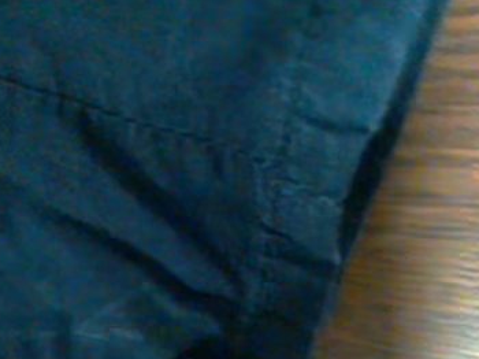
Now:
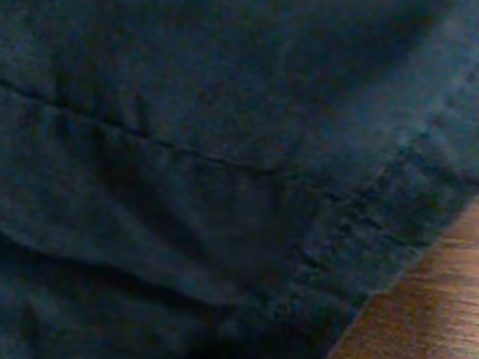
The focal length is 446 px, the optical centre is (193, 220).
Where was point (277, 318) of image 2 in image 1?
moved
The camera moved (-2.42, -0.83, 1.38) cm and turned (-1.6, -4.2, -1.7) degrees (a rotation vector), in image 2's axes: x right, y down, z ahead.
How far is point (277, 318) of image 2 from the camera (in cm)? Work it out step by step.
In image 1: it moved, so can't triangulate
Depth ≈ 8.9 cm
